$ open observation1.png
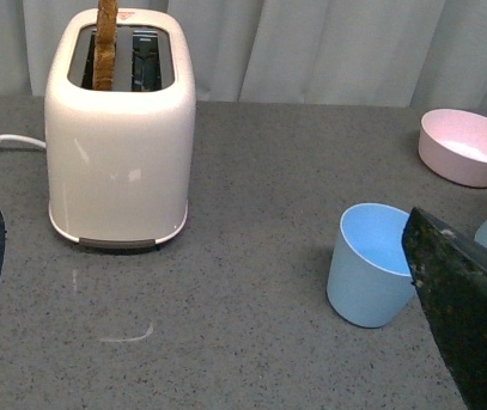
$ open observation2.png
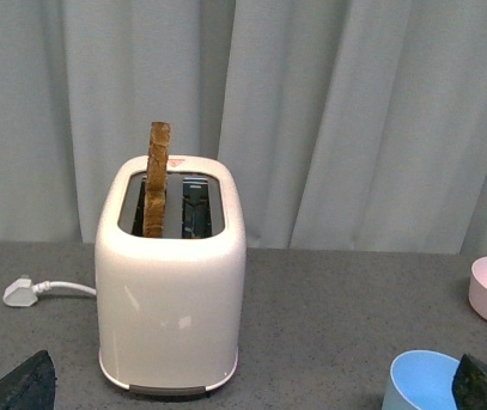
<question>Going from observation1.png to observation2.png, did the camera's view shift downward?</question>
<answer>No.</answer>
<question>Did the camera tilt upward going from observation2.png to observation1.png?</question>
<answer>No.</answer>
